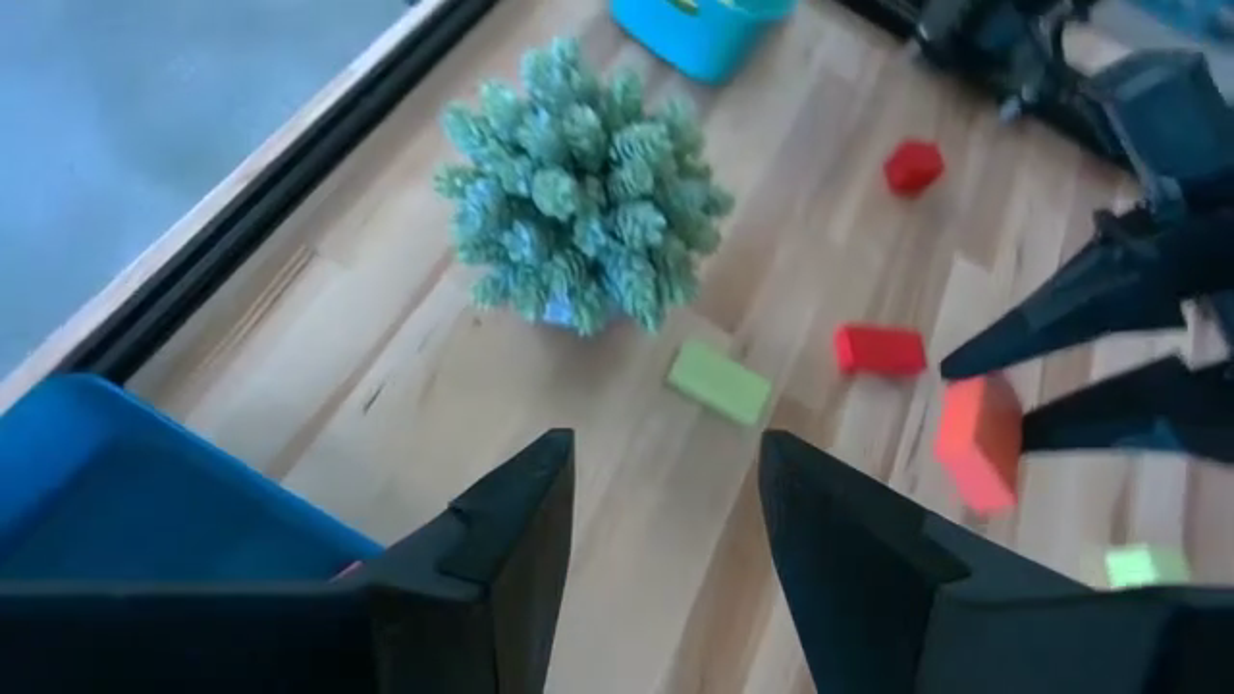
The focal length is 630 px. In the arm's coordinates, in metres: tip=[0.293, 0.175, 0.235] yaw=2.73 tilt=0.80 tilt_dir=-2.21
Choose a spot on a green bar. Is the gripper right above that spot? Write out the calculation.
Green bar: pixel (720, 378)
Going straight down, the gripper lands at: (538, 577)
Gap right in the image ≈ 0.106 m
Gap up in the image ≈ 0.118 m
Image right, in the arm's axes = (cos(yaw), sin(yaw)) = (cos(2.73), sin(2.73)) = (-0.916, 0.400)
Image up, in the arm's axes = (-sin(yaw), cos(yaw)) = (-0.400, -0.916)
Move = gap right × image right + gap up × image up = 0.106 × (-0.916, 0.400) + 0.118 × (-0.400, -0.916) = (-0.144, -0.066) m
New position = tip + move = (0.293, 0.175) + (-0.144, -0.066) = (0.149, 0.109) m
Length of the move = √((-0.144)² + (-0.066)²) = 0.158 m
Lined up (within 0.02 m)? 0.158 ≥ 0.02, so no
